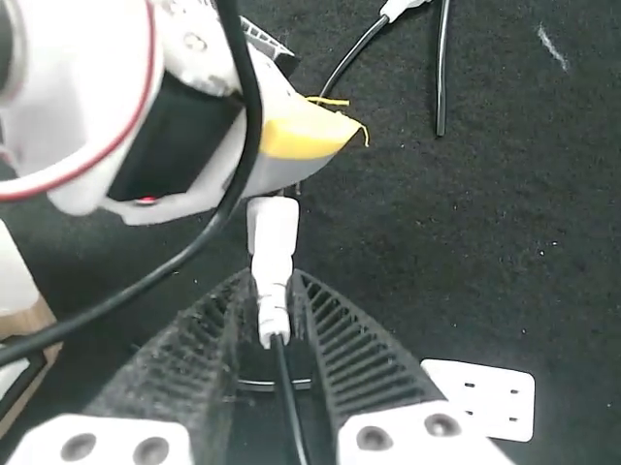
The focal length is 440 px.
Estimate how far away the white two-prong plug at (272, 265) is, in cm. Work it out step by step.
Actual size ≈ 4.2 cm
Edge pixels: (272, 197), (272, 335)
Apparent size = 335 − 197 = 138 px
Depth = focal length × actual size ÷ apparent size = 440 × 4.2 ÷ 138 = 13.4 cm
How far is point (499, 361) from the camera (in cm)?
22.3
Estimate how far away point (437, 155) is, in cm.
24.4
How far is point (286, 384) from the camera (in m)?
0.110
